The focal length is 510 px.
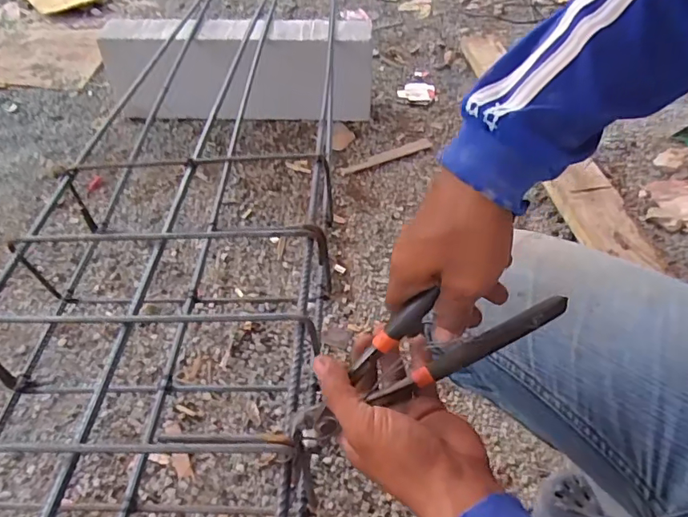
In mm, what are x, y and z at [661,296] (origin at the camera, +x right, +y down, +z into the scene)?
(265, 31, 426)

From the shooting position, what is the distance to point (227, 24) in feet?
3.644

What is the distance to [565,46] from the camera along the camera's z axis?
0.268 meters

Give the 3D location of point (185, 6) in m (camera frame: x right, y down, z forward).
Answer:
(-0.508, -0.808, 1.645)

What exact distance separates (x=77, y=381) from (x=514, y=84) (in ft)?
2.396

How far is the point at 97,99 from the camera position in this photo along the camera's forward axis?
4.158ft

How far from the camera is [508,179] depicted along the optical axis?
283 millimetres

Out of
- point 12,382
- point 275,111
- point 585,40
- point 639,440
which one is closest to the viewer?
point 585,40

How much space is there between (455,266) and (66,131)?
3.853 feet

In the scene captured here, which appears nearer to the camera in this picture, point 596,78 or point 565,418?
point 596,78

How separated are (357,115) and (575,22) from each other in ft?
3.262

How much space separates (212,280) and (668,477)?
2.293 feet

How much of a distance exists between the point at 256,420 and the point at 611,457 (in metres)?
0.454

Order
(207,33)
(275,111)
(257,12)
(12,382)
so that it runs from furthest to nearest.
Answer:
(257,12) > (275,111) > (207,33) > (12,382)

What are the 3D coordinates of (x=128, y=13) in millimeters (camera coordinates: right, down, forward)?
(-696, -791, 1660)

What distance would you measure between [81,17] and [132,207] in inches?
37.50

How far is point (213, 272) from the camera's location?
0.891 metres

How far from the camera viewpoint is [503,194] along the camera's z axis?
0.281 m

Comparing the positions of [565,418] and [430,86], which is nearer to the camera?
[565,418]

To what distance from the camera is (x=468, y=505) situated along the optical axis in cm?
29.6

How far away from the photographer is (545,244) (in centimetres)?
47.5

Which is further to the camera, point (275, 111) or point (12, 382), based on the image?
point (275, 111)

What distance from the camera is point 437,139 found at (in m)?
1.182
